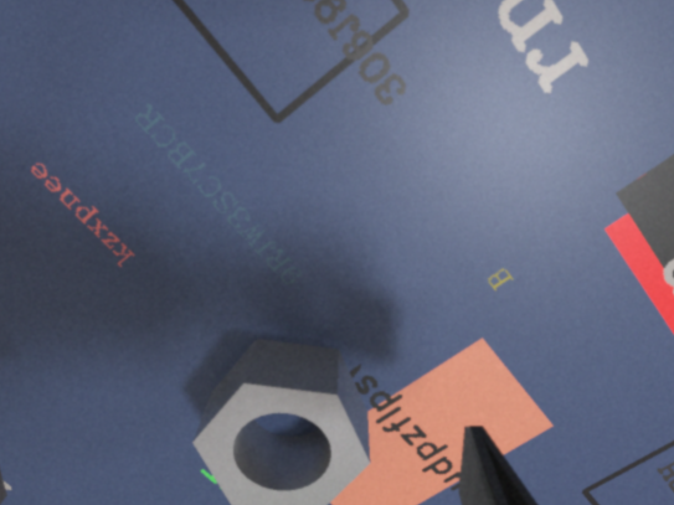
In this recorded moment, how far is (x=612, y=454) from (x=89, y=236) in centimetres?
15.8

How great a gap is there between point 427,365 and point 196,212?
0.074m

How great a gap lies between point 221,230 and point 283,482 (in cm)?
6.8

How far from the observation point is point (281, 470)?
15.2 centimetres

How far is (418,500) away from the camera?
173 mm

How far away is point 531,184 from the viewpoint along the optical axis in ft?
0.441

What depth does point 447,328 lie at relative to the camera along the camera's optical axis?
15.0 centimetres

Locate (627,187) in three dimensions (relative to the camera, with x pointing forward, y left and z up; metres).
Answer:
(0.134, -0.070, 0.016)

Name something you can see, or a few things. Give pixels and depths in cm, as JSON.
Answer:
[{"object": "nut", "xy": [274, 457], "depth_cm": 15.6}]

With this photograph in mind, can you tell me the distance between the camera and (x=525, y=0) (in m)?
0.119

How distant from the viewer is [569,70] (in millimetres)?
124

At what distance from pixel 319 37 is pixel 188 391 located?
0.101 m

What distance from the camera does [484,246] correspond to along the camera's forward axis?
0.461 ft

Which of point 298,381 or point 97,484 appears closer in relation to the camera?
point 298,381

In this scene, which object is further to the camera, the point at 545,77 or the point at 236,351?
the point at 236,351

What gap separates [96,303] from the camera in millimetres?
149

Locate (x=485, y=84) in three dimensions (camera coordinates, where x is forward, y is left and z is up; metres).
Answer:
(0.126, -0.034, 0.038)
